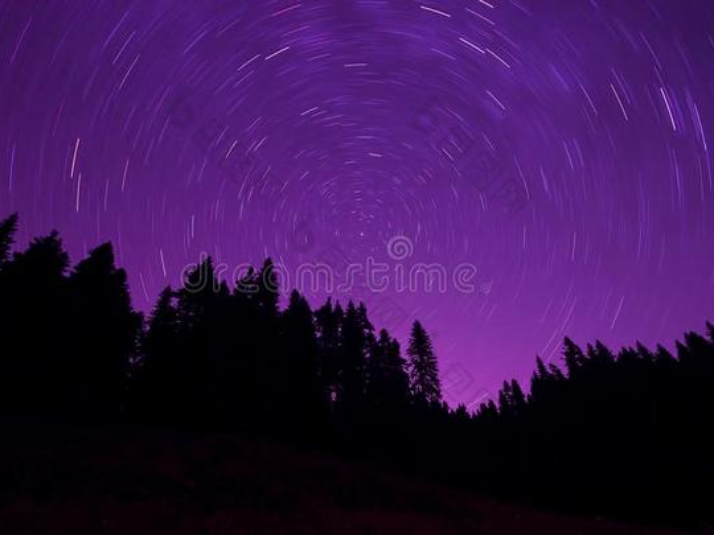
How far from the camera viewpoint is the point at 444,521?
13.5m

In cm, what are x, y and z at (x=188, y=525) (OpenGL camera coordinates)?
(-453, -691, -1047)

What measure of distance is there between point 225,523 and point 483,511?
32.9 feet

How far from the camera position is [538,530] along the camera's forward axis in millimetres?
13049

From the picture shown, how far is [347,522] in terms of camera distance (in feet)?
39.3

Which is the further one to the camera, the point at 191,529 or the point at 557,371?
the point at 557,371

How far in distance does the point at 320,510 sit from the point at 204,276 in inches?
1063

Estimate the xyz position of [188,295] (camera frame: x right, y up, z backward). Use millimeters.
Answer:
(-15235, -2498, -35211)

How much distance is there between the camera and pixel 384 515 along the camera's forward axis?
522 inches

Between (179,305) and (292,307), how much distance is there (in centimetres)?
1056

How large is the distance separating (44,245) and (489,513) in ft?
118

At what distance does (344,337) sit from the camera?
43.6 m

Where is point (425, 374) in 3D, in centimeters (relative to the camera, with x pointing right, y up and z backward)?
(863, -1368, -5099)

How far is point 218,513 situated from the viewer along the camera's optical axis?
1169 cm

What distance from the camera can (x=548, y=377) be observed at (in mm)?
72867

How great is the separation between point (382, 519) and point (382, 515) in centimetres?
64

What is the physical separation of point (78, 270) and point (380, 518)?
98.5 ft

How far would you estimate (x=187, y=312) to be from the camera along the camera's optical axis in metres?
34.5

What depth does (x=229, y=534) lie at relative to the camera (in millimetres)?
10095
